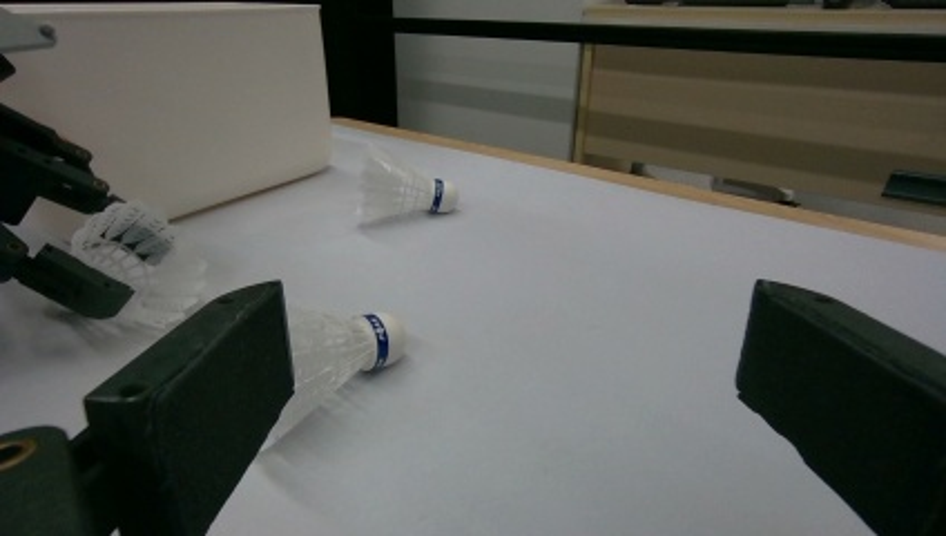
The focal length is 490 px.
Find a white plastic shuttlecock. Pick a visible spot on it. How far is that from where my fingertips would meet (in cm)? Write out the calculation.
Where the fingertips would meet: at (510, 295), depth ≈ 11.2 cm
White plastic shuttlecock: at (398, 193), depth ≈ 36.9 cm
Forward = object depth - fingertip depth = 36.9 - 11.2 = 25.7 cm
Right of the fingertips ≈ -6.5 cm
Down from the fingertips ≈ -6.3 cm
Distance = √(forward² + right² + down²) = √(25.7² + (-6.5)² + (-6.3)²) = 27.2 cm
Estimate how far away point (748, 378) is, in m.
0.091
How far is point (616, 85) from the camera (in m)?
1.436
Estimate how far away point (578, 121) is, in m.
1.539
